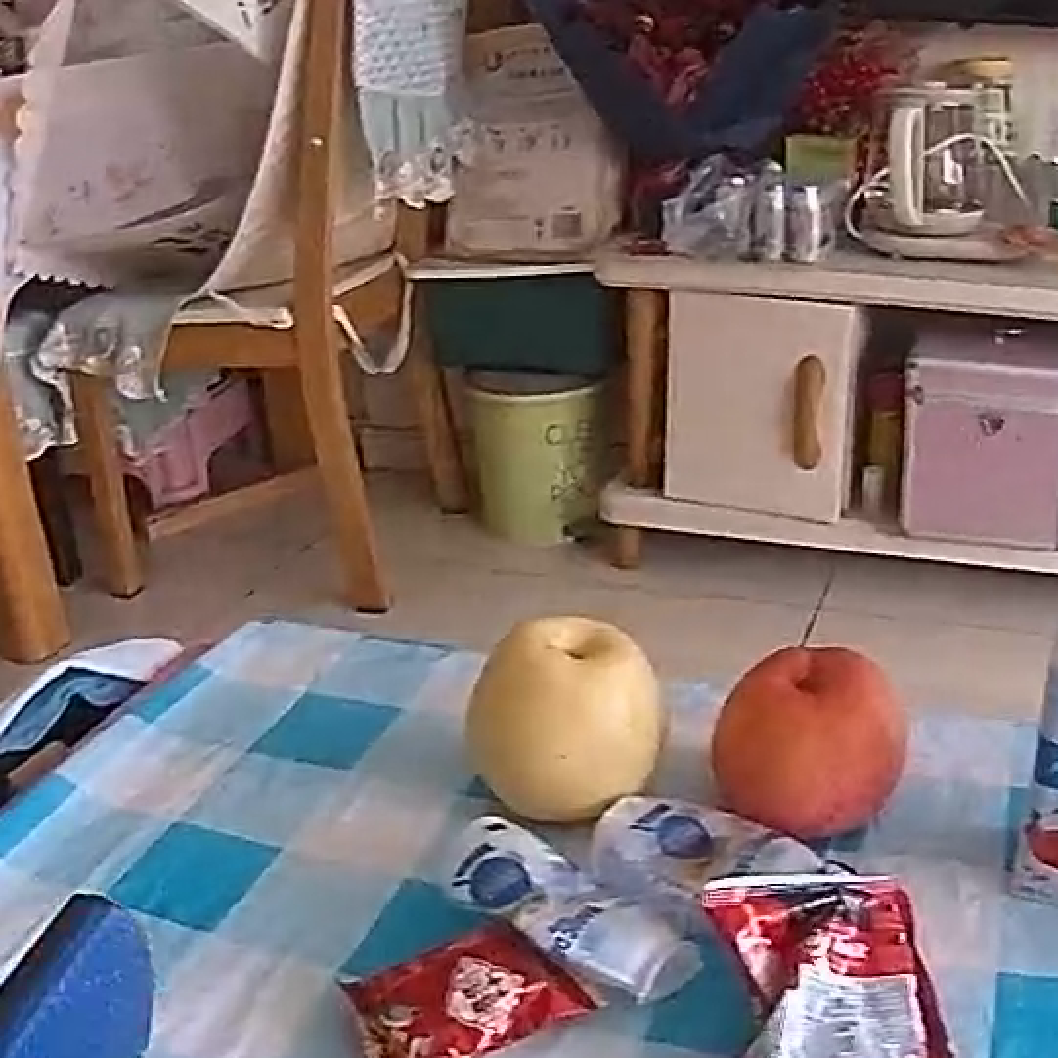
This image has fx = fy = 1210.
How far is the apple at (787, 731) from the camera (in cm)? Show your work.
Real size ≈ 7.5 cm
Endpoints: (718, 708), (903, 770)
Apparent size = √((903 − 718)² + (770 − 708)²) = 195 px
Distance from the camera = focal length × real size ÷ apparent size = 1210 × 7.5 ÷ 195 = 46.5 cm
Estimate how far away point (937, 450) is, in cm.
144.2
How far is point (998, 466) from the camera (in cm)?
142.8
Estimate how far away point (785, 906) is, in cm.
37.6
